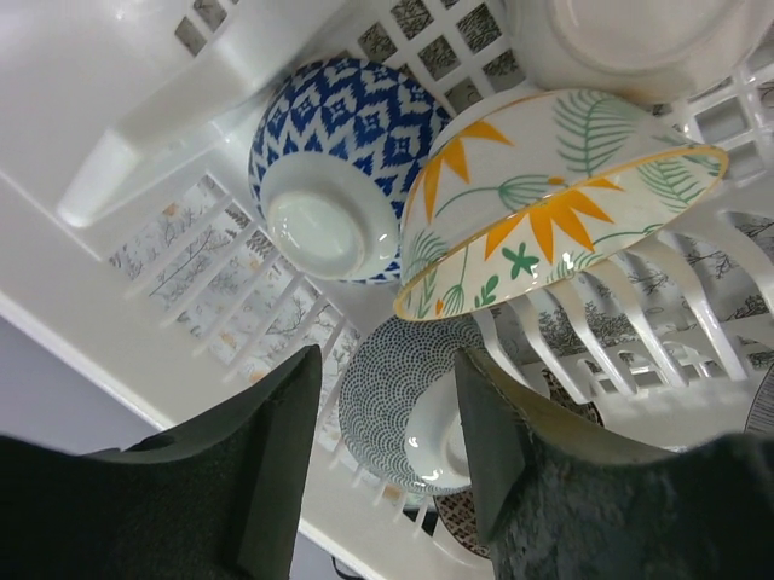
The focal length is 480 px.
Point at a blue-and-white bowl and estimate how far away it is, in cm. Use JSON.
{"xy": [358, 114], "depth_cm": 19.9}
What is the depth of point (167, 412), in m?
0.223
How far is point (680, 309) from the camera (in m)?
0.252
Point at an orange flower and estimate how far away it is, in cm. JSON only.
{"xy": [452, 154], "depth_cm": 15.0}
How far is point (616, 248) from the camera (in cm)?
21.2
